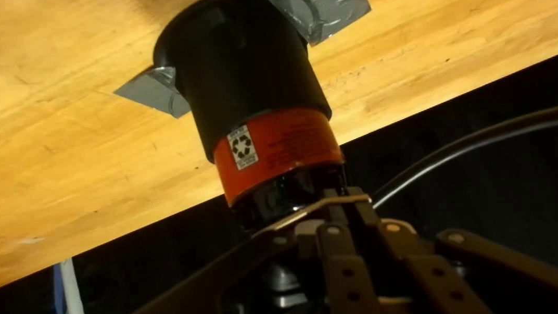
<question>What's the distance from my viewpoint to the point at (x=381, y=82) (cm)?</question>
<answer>Around 40.5 centimeters.</answer>
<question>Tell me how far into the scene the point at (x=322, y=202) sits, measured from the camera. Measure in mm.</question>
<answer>Estimated at 152 millimeters.</answer>
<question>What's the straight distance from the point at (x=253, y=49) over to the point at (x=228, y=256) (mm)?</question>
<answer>My estimate is 133 millimeters.</answer>
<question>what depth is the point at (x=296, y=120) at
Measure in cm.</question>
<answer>Approximately 20.2 centimeters.</answer>
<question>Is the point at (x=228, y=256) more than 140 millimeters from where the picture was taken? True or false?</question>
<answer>False</answer>
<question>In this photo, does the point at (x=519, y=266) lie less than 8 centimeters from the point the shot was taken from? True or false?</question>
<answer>False</answer>
